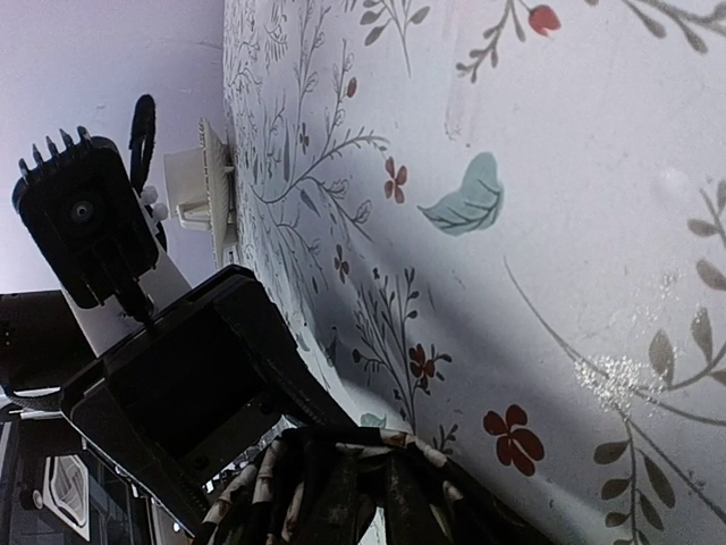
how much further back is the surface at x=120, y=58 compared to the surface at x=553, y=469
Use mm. 388
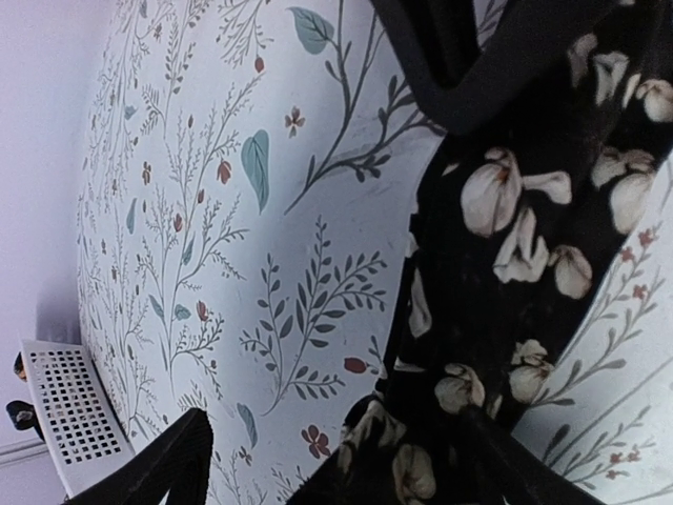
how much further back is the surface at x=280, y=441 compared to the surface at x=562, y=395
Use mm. 77
